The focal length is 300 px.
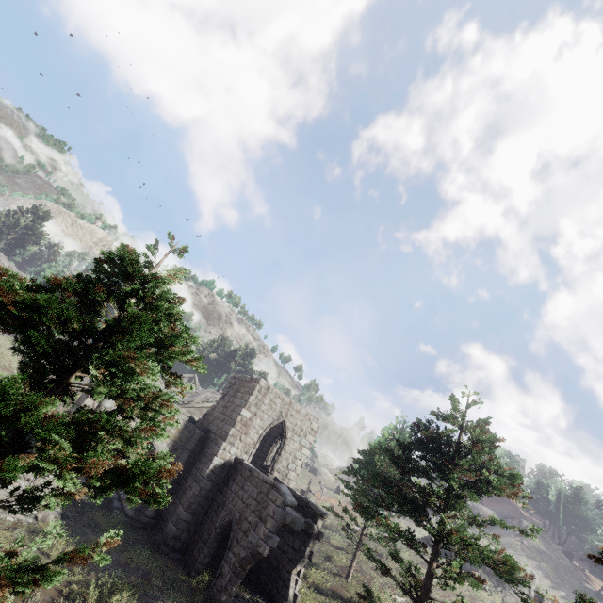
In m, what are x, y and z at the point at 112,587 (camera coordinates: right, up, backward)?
(-7.22, -10.92, -11.52)

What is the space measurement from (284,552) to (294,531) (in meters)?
0.99

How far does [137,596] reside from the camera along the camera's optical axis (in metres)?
11.4

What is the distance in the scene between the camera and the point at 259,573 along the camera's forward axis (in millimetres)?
15398

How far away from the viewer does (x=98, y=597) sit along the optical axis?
416 inches

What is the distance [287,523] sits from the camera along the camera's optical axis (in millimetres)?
13086

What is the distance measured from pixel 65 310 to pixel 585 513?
272ft

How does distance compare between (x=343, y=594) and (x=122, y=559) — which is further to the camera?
(x=343, y=594)

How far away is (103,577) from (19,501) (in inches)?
359

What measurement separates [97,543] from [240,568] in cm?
950

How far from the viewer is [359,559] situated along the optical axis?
75.8 feet

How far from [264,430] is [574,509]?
70.8 m

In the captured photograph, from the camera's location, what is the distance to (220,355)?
183ft

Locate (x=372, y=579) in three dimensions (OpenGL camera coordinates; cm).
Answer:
(471, -1844, -1997)

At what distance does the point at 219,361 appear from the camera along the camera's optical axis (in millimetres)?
54562

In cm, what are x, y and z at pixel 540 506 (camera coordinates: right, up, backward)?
(5149, -4418, -6500)

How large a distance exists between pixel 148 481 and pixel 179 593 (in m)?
11.4

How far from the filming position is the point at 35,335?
212 inches

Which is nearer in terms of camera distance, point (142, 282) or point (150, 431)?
point (150, 431)

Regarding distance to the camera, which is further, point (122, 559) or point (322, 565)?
point (322, 565)

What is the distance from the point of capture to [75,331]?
20.2 ft

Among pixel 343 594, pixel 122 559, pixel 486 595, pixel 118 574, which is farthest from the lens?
pixel 486 595

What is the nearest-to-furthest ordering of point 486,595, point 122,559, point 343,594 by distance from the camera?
1. point 122,559
2. point 343,594
3. point 486,595
